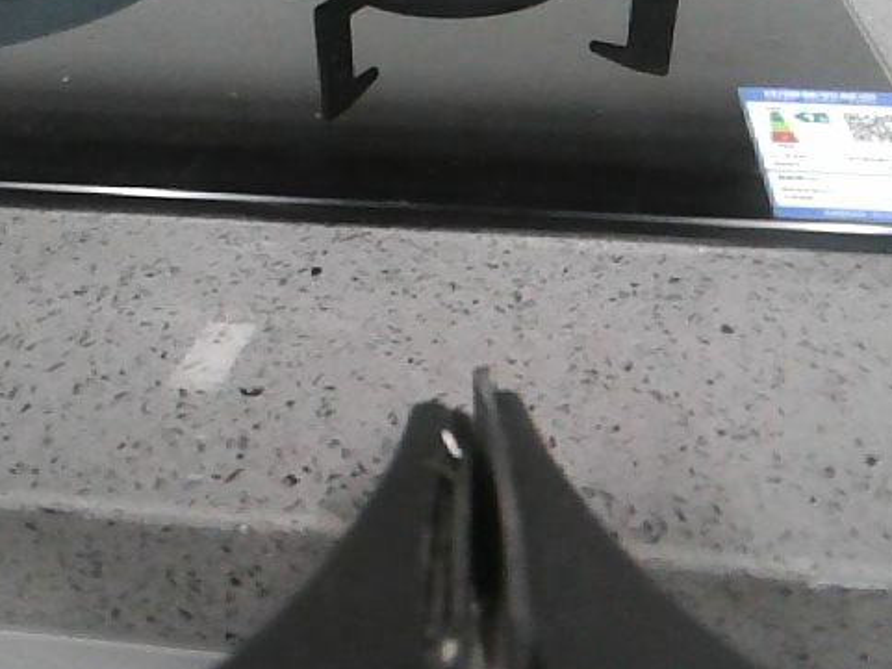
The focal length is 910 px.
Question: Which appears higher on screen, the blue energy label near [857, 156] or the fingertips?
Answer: In the image, the blue energy label near [857, 156] appears higher than the fingertips.

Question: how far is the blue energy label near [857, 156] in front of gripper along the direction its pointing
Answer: Around 13.0 centimetres forward.

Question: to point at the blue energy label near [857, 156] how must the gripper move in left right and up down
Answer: Adjust 10.0 centimetres right and 0.3 centimetres up.

